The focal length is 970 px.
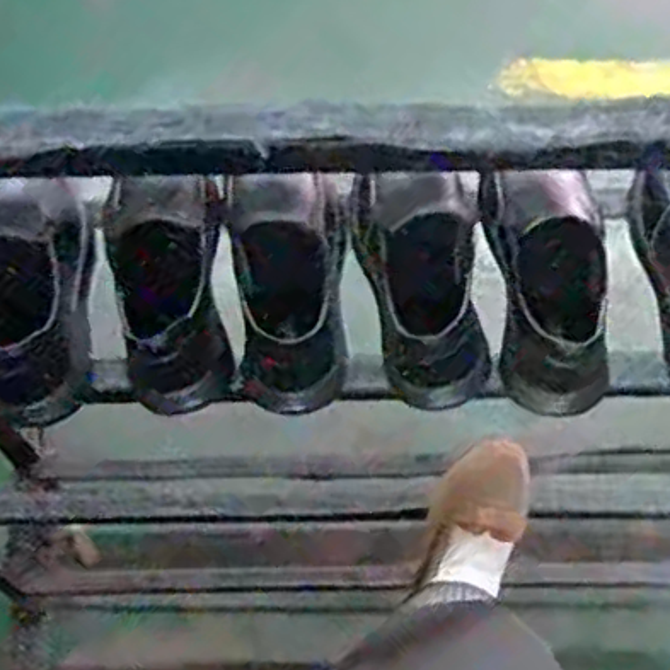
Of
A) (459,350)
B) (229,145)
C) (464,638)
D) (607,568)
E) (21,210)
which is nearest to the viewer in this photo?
(229,145)

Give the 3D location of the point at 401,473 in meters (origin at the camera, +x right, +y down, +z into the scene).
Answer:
(0.099, 0.206, 1.435)

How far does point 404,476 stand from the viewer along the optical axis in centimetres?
143.5

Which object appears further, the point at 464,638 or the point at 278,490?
the point at 278,490

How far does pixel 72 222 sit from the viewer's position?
0.827 m

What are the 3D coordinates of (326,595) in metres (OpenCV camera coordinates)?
(-0.013, 0.398, 1.455)

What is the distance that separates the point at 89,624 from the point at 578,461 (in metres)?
0.772

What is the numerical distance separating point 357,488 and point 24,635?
1.756ft

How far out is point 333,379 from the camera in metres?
0.797

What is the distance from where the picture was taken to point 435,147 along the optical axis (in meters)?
0.541

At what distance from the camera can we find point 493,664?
649 millimetres

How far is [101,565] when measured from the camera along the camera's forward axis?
143.1 cm

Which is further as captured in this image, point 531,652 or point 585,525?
point 585,525

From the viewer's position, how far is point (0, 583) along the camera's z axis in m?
1.403

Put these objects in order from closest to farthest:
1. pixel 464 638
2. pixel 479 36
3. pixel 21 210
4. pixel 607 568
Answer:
1. pixel 464 638
2. pixel 21 210
3. pixel 607 568
4. pixel 479 36

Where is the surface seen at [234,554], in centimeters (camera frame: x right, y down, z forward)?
(-15.2, 33.1, 144.1)

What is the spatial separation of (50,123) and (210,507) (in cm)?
97.5

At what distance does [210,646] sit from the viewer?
1455 mm

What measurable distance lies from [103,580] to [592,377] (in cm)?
94.1

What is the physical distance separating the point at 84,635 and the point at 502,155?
1.143 metres

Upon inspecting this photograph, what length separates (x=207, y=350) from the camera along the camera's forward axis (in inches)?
29.70

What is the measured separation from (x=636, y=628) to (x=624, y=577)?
87 mm

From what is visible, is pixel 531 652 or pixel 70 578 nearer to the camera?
pixel 531 652
